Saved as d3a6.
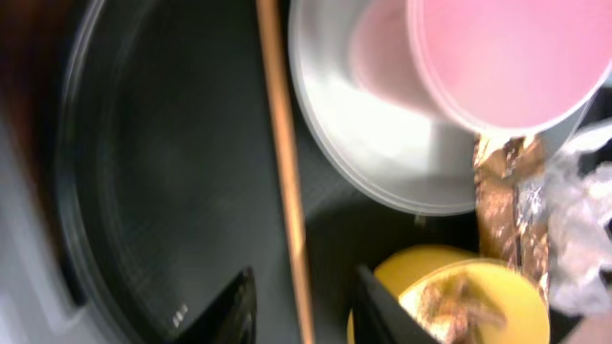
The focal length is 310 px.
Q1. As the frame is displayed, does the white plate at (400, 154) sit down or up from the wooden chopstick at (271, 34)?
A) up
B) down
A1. B

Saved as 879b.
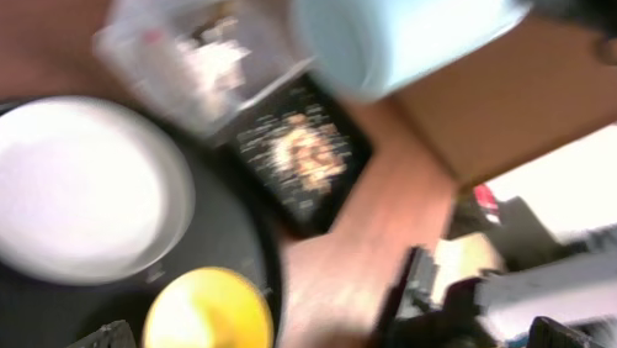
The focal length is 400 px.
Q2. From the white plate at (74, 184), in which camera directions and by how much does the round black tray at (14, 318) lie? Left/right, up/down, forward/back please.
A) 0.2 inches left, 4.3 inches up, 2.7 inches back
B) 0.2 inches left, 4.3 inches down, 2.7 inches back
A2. B

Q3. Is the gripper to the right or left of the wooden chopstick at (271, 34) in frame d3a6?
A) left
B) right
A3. B

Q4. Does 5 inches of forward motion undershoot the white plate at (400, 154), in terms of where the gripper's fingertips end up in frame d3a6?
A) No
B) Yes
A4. A

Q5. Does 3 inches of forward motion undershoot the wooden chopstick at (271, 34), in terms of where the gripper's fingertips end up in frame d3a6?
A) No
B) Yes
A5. B

